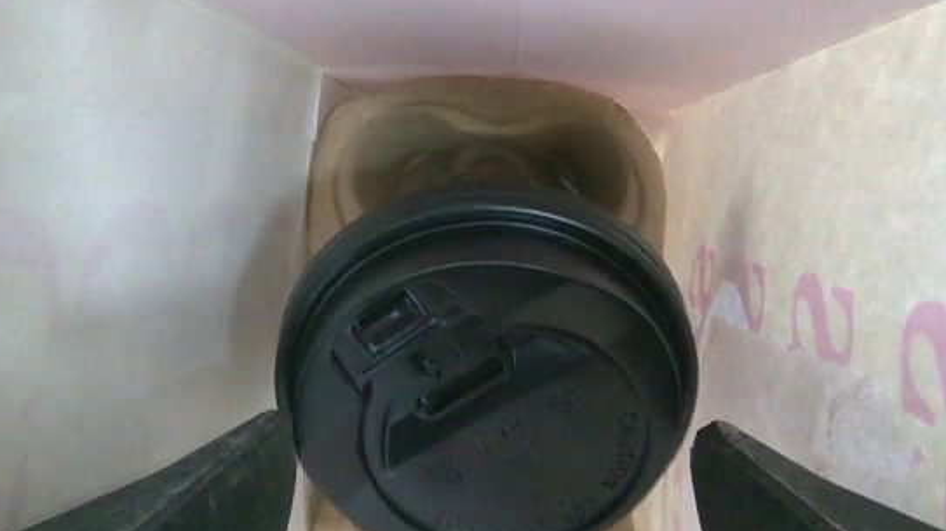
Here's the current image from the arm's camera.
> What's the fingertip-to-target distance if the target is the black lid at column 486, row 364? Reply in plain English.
Measured at the fingertips, my distance to the black lid at column 486, row 364 is 0.9 in.
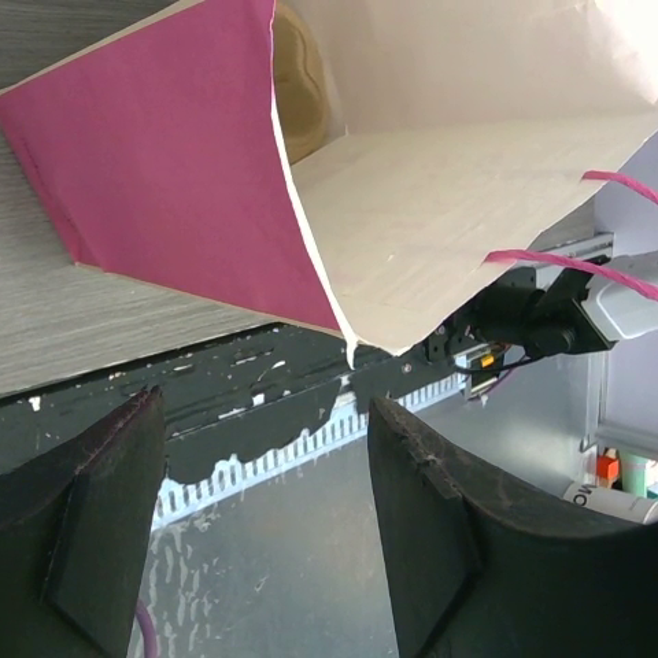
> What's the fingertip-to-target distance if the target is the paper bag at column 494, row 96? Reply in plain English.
Measured at the fingertips, my distance to the paper bag at column 494, row 96 is 10.4 in.
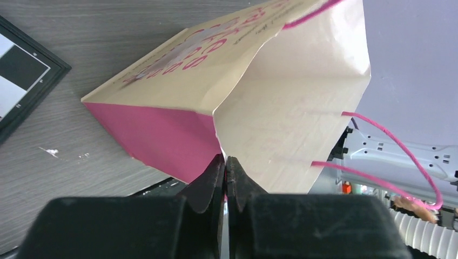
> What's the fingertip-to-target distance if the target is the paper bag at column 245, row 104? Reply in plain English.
Measured at the fingertips, my distance to the paper bag at column 245, row 104 is 7.9 in.
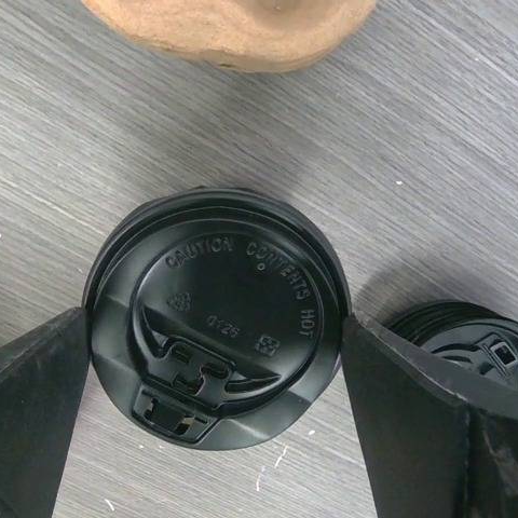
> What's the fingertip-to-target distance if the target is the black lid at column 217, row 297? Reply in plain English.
Measured at the fingertips, my distance to the black lid at column 217, row 297 is 0.5 in.
